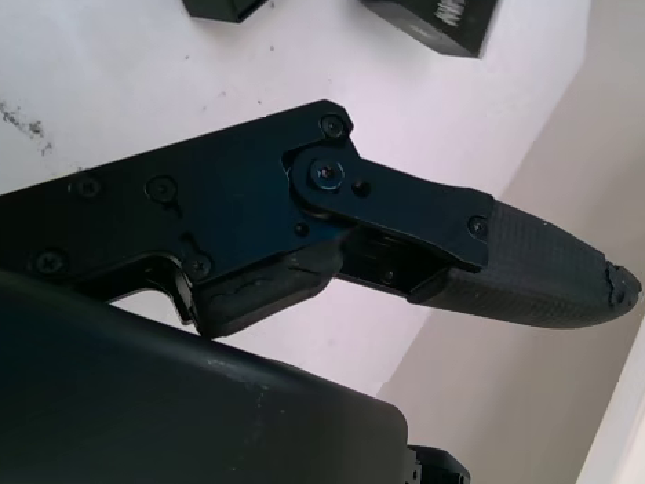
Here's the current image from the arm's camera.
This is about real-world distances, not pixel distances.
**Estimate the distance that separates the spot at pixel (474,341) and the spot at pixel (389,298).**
20.6 in

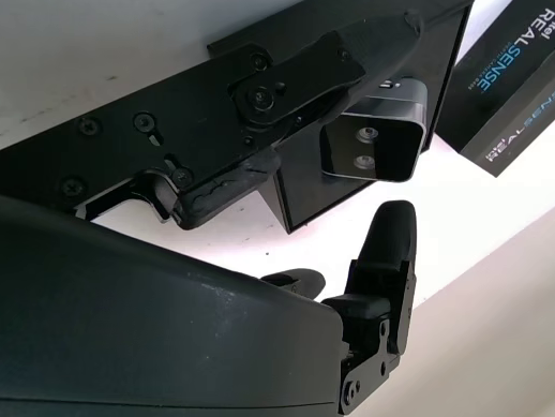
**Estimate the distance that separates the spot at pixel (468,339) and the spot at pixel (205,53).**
40.6 in

